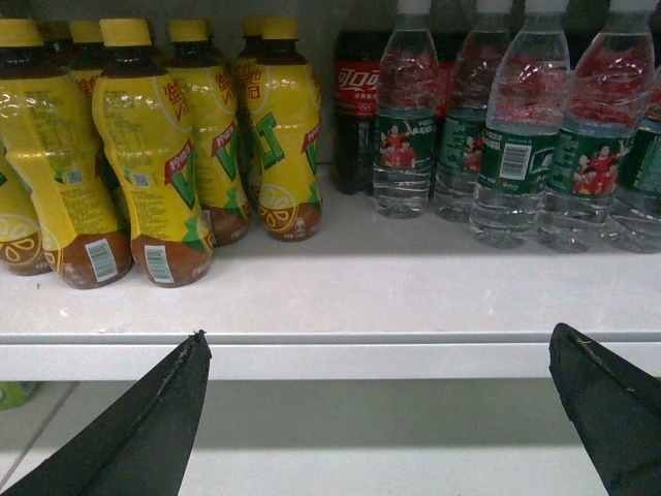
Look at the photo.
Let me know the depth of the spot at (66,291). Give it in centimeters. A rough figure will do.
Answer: Roughly 35 centimeters
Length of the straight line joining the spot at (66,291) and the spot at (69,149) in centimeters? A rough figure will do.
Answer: Roughly 13 centimeters
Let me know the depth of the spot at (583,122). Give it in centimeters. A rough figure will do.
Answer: Roughly 35 centimeters
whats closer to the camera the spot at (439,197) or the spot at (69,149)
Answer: The spot at (69,149)
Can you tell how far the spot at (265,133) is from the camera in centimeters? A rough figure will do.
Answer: Roughly 37 centimeters
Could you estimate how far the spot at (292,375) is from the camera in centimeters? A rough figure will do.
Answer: Roughly 31 centimeters
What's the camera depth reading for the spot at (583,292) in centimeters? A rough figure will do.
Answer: Roughly 35 centimeters
